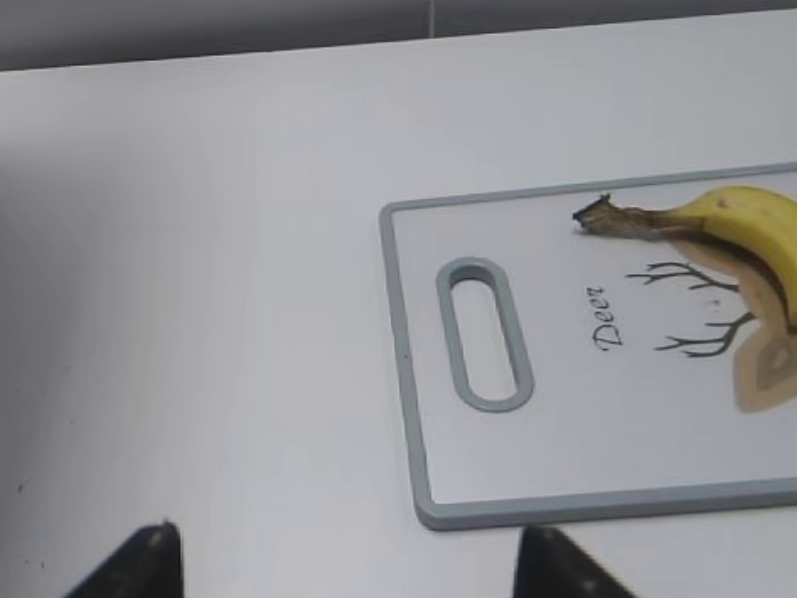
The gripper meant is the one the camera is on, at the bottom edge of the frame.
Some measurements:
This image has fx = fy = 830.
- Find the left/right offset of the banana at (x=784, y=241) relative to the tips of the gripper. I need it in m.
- 0.23m right, approximately.
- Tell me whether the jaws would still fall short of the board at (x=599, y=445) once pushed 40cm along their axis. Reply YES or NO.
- NO.
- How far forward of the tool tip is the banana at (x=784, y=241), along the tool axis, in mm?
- 330mm ahead.
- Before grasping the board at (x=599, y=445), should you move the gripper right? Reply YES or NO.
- YES.
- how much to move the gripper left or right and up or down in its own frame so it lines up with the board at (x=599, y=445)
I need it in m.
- The gripper should go 0.12m right and 0.10m down.
